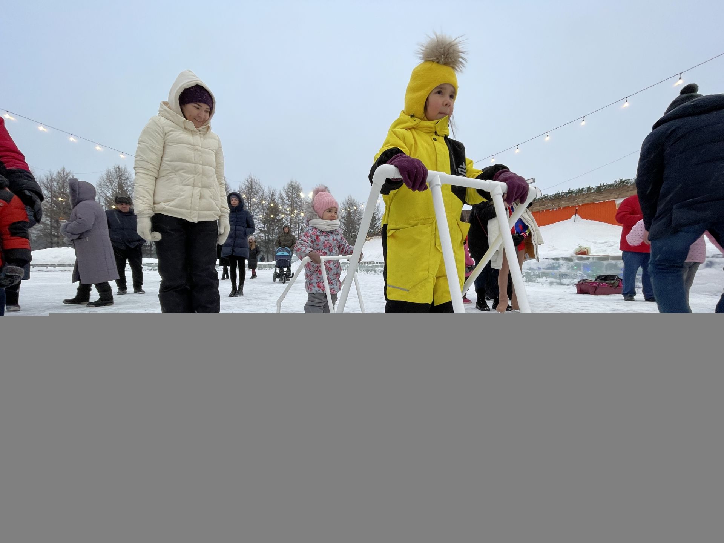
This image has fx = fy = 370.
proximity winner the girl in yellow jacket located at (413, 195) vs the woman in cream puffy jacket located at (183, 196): girl in yellow jacket
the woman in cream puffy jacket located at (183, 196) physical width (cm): 46.4
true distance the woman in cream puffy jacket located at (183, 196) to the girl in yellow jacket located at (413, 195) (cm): 115.8
